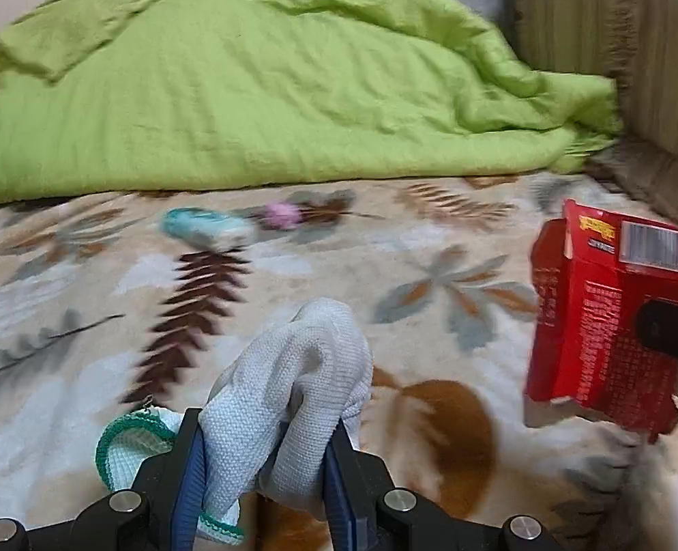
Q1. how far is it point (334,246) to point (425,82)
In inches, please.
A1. They're about 18.0 inches apart.

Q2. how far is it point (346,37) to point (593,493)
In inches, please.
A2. They're about 28.0 inches apart.

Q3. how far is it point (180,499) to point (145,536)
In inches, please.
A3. They're about 0.5 inches apart.

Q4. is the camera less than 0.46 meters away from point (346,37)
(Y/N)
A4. N

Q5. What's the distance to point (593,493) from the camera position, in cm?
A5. I'd say 16.5 centimeters.

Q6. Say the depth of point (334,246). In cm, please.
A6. About 38.0 centimeters from the camera.

